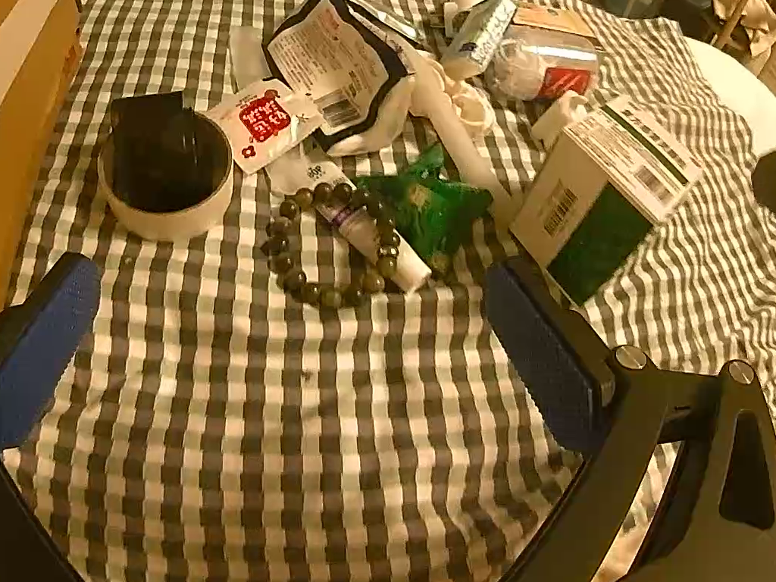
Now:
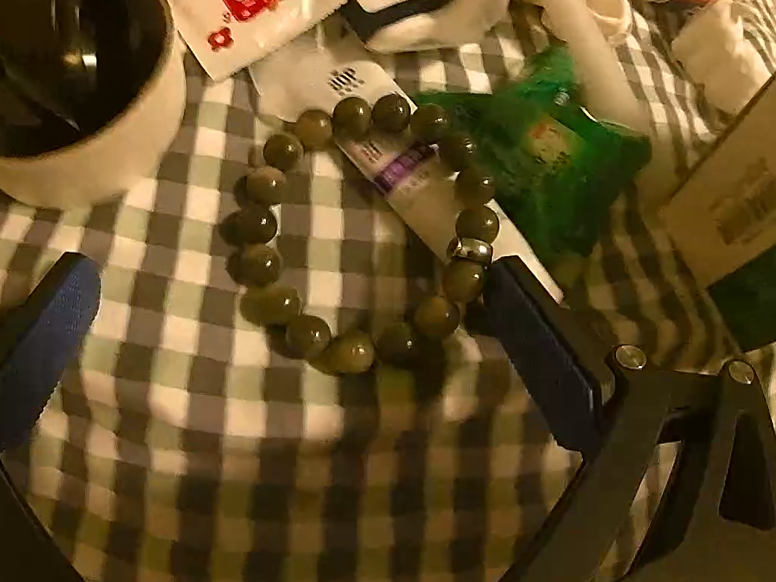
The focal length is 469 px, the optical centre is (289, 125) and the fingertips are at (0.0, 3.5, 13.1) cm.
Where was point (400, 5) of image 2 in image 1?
[344, 130]
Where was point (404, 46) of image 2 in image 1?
[347, 152]
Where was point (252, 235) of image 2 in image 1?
[276, 251]
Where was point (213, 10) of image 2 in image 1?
[243, 135]
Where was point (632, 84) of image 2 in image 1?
[493, 159]
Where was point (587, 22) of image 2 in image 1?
[457, 127]
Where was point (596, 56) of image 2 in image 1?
[461, 147]
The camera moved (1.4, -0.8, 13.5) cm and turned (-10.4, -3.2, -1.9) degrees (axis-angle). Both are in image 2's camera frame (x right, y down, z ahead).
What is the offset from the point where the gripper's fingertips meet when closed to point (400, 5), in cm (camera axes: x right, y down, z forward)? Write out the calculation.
Match in image 1: (344, 130)
Lens distortion: too large to triangulate
Depth by eye ≈ 14.9 cm
Right of the camera ≈ 3.7 cm
Down from the camera ≈ -4.0 cm
From the fingertips = (right, down, depth) - fingertips = (3.7, -4.0, 14.9) - (0.0, 3.5, 13.1) = (3.7, -7.5, 1.8) cm
Between the fingers? no
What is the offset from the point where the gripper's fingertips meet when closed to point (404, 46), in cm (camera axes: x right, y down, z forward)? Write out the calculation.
Match in image 1: (347, 152)
Lens distortion: too large to triangulate
Depth by eye ≈ 14.8 cm
Right of the camera ≈ 3.8 cm
Down from the camera ≈ -2.6 cm
From the fingertips = (right, down, depth) - fingertips = (3.8, -2.6, 14.8) - (0.0, 3.5, 13.1) = (3.8, -6.1, 1.7) cm
Between the fingers? no
